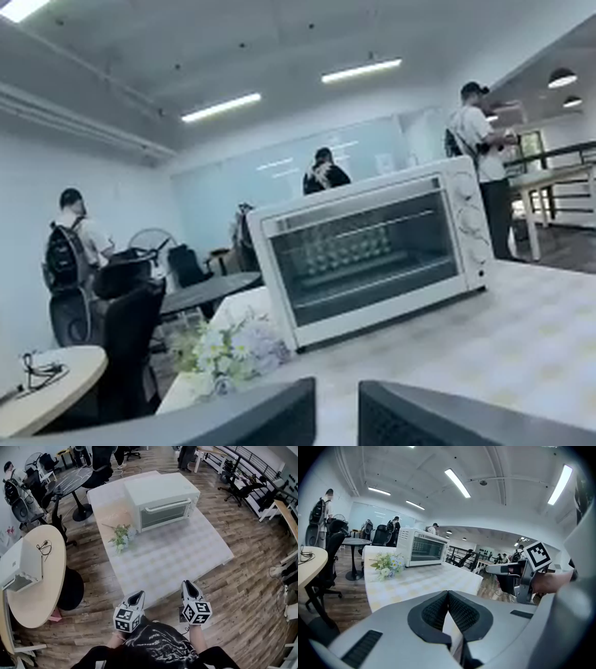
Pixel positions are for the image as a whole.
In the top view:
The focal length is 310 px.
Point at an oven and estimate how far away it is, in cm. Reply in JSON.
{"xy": [367, 250], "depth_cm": 58.6}
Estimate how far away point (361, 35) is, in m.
4.830
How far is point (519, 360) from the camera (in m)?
0.351
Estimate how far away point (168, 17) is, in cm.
322.8
